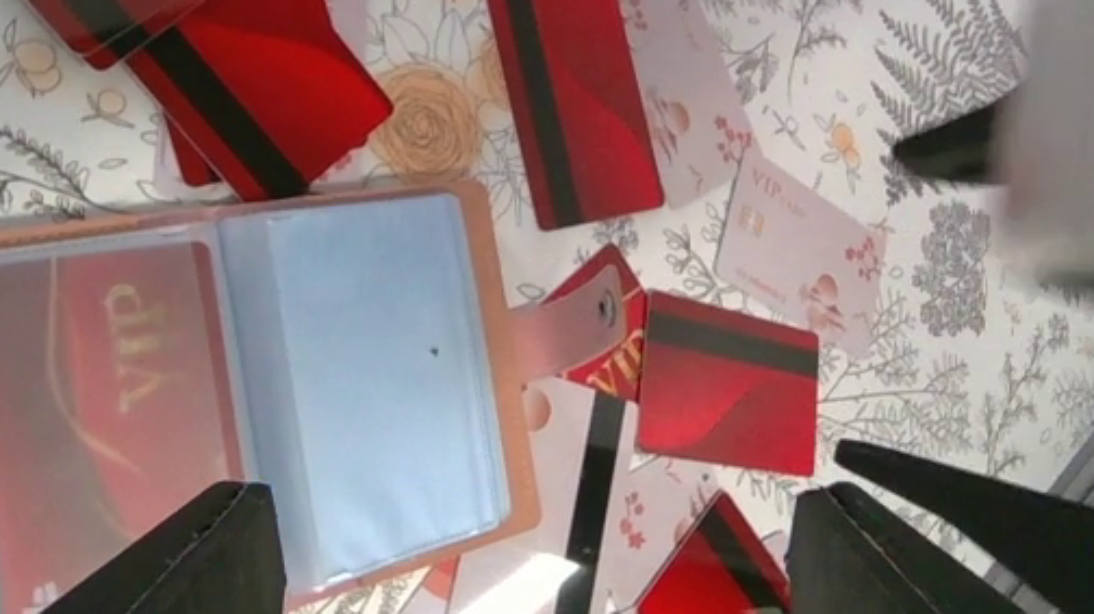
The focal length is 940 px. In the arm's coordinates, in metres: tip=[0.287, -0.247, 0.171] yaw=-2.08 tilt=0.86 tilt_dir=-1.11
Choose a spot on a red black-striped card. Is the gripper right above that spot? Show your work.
Red black-striped card: pixel (561, 33)
Where the gripper would land: (187, 475)
Error right in the picture ≈ 0.114 m
Error up in the picture ≈ 0.140 m
Picture right, in the arm's axes = (cos(yaw), sin(yaw)) = (cos(-2.08), sin(-2.08)) = (-0.487, -0.873)
Picture up, in the arm's axes = (-sin(yaw), cos(yaw)) = (0.873, -0.487)
Move = error right * picture right + error up * picture up = 0.114 * (-0.487, -0.873) + 0.140 * (0.873, -0.487) = (0.067, -0.168) m
Goal = tip + move = (0.287, -0.247) + (0.067, -0.168) = (0.354, -0.415) m
Length of the move = sqrt(0.067^2 + (-0.168)^2) = 0.181 m
Lined up (within 0.02 m)? 0.181 >= 0.02, so no
